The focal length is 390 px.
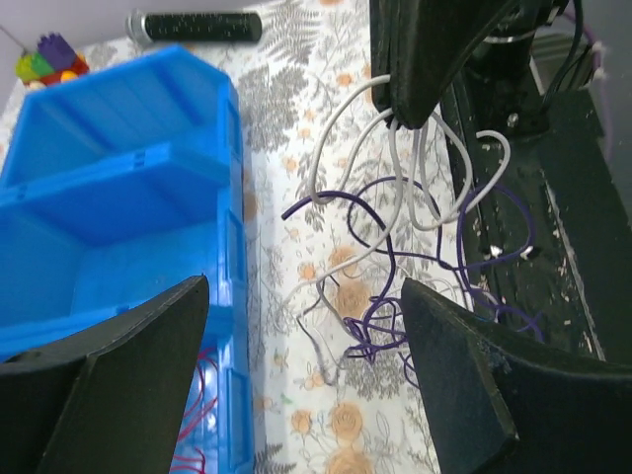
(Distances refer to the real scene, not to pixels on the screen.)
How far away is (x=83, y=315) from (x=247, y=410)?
0.503ft

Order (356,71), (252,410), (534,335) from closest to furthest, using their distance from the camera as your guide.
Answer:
(534,335), (252,410), (356,71)

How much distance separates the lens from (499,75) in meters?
0.419

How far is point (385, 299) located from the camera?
361mm

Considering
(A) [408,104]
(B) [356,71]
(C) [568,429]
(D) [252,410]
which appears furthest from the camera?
(B) [356,71]

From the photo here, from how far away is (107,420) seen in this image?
0.075 metres

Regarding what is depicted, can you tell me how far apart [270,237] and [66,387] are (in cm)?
36.1

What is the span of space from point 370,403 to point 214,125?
388 mm

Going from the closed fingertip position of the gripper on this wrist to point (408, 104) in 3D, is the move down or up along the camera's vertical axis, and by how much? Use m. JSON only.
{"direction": "up", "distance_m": 0.057}

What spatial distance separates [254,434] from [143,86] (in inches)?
15.72

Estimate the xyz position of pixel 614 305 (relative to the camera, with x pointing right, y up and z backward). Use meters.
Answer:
(0.252, -0.053, -0.314)

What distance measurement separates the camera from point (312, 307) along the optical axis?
37.7cm

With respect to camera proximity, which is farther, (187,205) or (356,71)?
(356,71)

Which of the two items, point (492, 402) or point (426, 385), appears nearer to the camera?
point (492, 402)

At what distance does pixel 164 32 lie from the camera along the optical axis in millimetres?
591

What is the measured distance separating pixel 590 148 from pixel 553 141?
0.107 feet

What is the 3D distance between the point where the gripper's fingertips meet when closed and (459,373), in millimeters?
70

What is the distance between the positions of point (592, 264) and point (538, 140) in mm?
138

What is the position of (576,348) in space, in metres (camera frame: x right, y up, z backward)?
(0.219, -0.088, -0.312)

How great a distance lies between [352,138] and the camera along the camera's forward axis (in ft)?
1.483

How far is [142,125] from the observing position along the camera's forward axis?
50.8 cm

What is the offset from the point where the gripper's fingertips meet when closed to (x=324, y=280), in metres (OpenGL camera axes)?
(0.017, -0.022, -0.237)

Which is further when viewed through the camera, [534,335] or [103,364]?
[534,335]

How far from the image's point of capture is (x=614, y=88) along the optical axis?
39.7 cm

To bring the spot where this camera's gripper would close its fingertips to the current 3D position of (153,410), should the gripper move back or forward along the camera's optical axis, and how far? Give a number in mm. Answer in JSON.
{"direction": "back", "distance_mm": 52}

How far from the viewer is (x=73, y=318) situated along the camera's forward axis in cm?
30.4

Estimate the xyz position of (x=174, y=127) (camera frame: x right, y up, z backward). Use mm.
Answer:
(-179, 151, -517)
